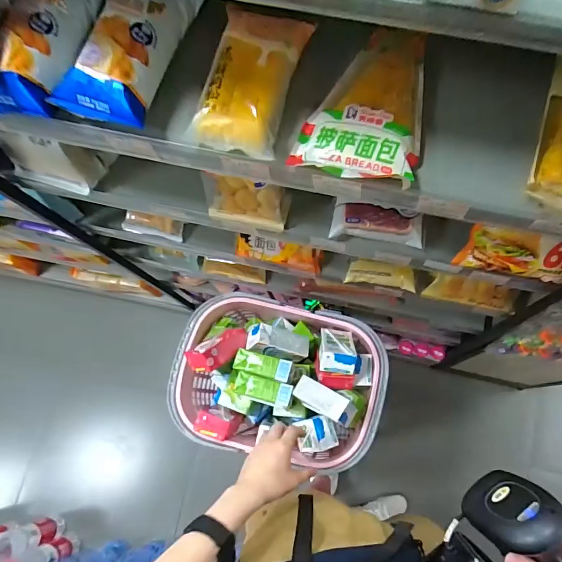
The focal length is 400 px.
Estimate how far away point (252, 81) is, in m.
0.42
